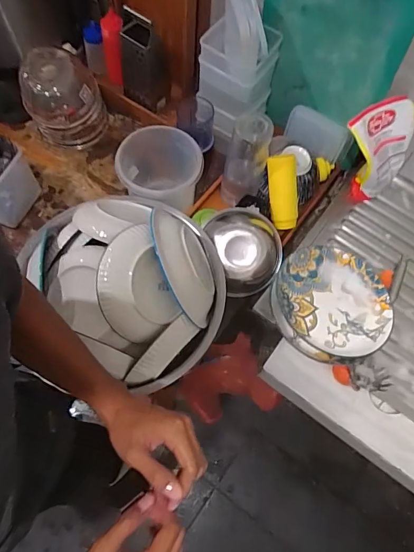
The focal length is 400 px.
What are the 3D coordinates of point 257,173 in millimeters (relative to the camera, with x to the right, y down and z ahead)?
(107, -217, 842)

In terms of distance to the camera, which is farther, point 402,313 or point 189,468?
point 402,313

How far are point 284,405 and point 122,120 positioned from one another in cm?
109.0

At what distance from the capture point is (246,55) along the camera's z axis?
2.515 feet

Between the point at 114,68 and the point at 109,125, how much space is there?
14.9 centimetres

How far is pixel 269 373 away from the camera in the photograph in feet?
2.499

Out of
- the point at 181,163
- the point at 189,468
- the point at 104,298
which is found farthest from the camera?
the point at 181,163

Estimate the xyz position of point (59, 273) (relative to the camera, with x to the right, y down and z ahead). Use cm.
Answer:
(-24.4, -0.5, 65.4)

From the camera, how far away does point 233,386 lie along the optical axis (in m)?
1.104

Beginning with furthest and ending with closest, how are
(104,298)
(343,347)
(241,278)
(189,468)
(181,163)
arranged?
(181,163)
(241,278)
(343,347)
(104,298)
(189,468)

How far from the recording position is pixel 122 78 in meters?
1.040

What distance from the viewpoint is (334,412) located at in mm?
735

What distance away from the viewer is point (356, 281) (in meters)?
0.779

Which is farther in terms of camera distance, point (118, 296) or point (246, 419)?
point (246, 419)

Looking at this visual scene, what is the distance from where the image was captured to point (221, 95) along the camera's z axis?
84.5 centimetres

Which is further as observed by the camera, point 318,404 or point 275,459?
point 275,459

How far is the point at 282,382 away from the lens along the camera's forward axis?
29.82 inches

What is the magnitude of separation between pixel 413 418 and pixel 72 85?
0.998 meters

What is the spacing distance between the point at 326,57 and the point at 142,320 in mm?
629

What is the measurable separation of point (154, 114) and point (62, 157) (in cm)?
25.4

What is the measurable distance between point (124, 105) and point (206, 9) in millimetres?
297

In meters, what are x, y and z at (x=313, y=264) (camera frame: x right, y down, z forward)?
(0.209, -0.023, 0.778)

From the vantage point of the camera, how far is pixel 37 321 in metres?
0.510
